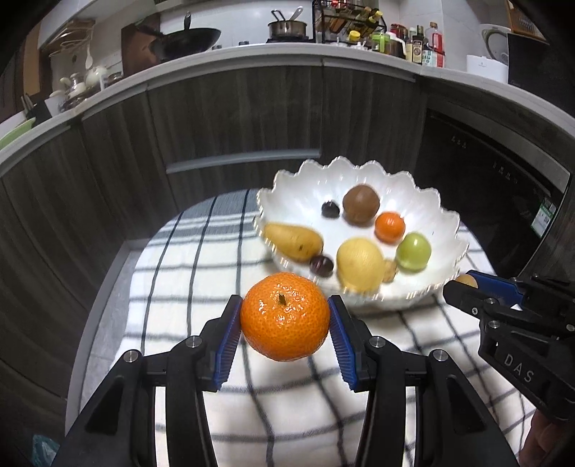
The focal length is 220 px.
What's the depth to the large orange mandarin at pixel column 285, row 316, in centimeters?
9 centimeters
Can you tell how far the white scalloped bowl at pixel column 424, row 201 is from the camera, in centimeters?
30 centimeters
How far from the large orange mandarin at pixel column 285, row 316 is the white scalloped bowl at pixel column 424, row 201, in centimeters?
32 centimeters
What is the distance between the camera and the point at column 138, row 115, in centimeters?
56 centimeters
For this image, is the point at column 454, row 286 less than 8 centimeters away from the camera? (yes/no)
no
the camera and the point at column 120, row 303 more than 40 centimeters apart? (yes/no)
yes
